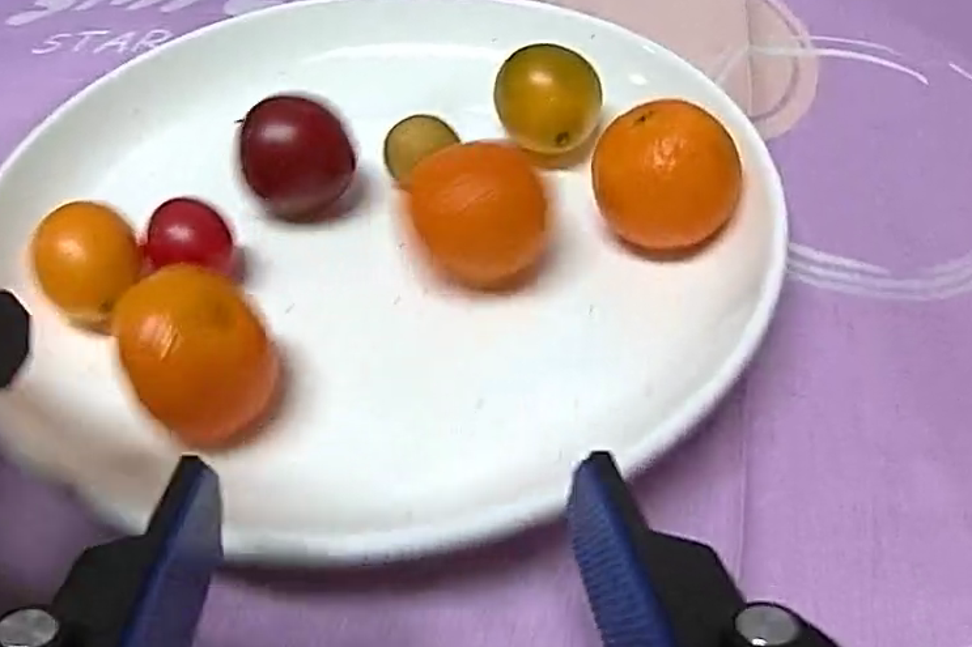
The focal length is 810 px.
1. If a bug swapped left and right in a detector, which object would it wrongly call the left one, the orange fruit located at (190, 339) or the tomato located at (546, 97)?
the tomato
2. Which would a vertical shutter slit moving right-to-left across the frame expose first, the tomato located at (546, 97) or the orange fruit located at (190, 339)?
the tomato
